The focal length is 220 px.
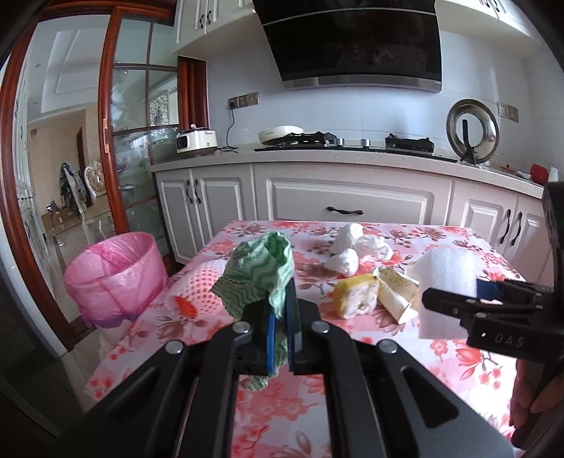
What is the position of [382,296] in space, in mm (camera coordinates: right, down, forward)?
(153, 99, 295)

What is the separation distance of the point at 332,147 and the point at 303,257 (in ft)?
1.539

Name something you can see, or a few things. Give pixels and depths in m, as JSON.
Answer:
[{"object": "pink-lined bin", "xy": [116, 278], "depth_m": 0.282}, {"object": "floral table", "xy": [293, 398], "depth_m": 0.183}, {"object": "foam sheet", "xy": [444, 282], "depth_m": 0.142}, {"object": "yellow wrapper", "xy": [356, 296], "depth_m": 0.271}, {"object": "folded carton", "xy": [397, 292], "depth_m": 0.283}, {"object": "green wavy-patterned cloth", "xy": [259, 273], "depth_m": 0.113}]

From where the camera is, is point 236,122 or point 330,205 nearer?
point 330,205

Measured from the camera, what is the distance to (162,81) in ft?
3.834

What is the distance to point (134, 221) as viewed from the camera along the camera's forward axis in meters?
1.260

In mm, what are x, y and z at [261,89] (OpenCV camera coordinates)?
(-135, -967, 1242)

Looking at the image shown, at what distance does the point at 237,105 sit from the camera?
136.6 centimetres

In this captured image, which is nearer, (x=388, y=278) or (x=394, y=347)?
(x=394, y=347)

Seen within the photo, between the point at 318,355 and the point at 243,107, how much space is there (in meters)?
1.610

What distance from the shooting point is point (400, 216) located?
0.656 meters

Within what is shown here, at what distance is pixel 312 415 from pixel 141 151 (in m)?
1.636

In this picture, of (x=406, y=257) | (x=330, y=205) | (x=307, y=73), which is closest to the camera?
(x=406, y=257)

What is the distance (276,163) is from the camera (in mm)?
791

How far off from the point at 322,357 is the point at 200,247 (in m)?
1.265

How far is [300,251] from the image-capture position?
48.0cm

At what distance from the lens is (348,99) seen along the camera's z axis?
1.048 m

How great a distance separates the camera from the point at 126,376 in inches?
7.26
